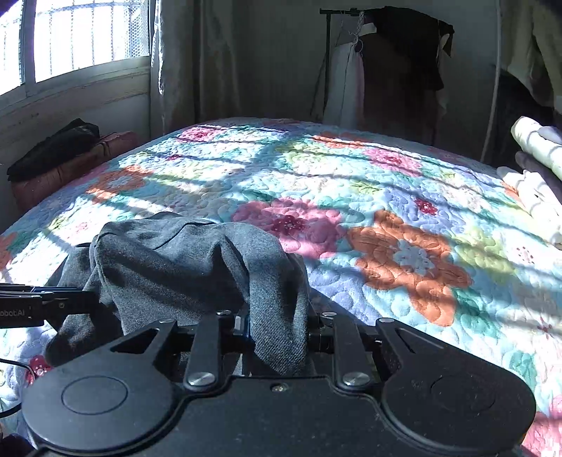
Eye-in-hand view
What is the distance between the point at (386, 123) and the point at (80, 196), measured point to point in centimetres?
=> 111.2 centimeters
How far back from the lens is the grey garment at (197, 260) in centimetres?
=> 16.2 centimeters
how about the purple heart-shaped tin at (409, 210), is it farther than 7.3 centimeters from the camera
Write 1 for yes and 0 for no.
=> Not in view
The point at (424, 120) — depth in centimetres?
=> 89.3 centimeters
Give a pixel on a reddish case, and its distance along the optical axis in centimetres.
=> (69, 169), 52.6 centimeters
